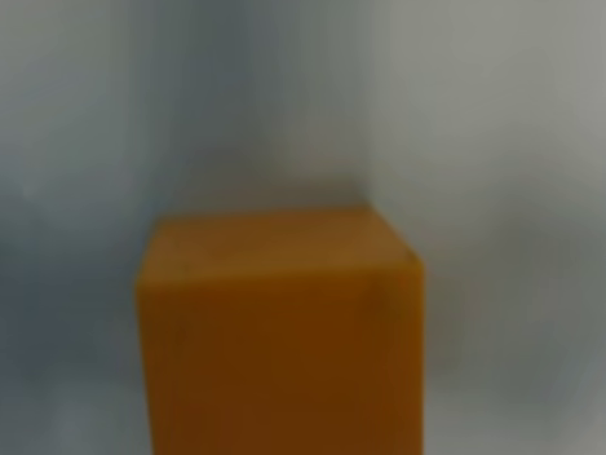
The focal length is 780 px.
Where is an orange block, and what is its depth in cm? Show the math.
Pixel: (281, 318)
Edge pixels: (146, 379), (422, 355)
Size in the image = sqrt((422 - 146)**2 + (379 - 355)**2) = 277 px
Actual size ~ 4.3 cm
Depth = focal length * actual size / size in the image = 780 * 4.3 / 277 = 12.1 cm
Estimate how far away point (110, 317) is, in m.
0.165
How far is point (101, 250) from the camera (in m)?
0.161
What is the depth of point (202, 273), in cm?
12.1
